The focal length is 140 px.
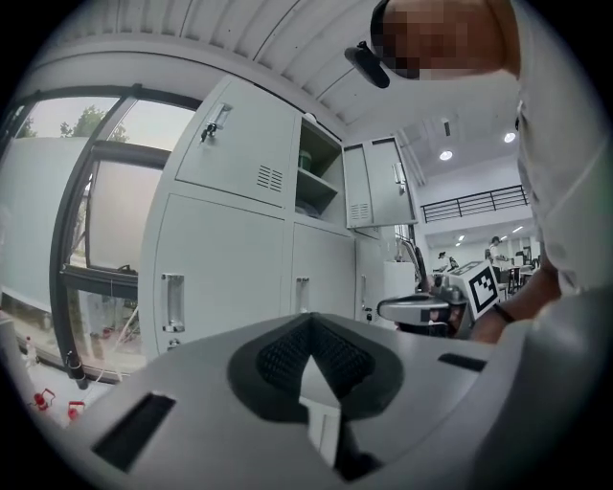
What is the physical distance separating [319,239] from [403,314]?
300 millimetres

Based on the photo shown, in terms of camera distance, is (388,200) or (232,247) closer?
(232,247)

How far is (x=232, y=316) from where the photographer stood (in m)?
0.251

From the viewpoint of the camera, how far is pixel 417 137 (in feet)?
10.241

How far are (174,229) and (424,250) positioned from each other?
261.75 inches

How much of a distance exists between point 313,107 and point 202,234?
1.582 m

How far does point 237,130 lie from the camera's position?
29.7 centimetres

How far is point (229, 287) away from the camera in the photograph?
258mm

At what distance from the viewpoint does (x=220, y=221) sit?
0.864 feet

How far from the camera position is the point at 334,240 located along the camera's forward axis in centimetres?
47.7

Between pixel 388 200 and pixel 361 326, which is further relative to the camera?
pixel 388 200

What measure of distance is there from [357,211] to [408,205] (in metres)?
0.191

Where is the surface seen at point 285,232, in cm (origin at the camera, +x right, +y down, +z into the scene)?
(-5.4, -2.5, 35.9)

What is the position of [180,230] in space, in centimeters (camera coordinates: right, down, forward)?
(-23.0, -2.1, 21.3)

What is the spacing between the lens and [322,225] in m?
0.446

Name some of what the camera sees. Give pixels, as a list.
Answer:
- large window (86, 192)

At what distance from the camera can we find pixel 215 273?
24.5 cm

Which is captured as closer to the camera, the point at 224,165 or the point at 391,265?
the point at 224,165
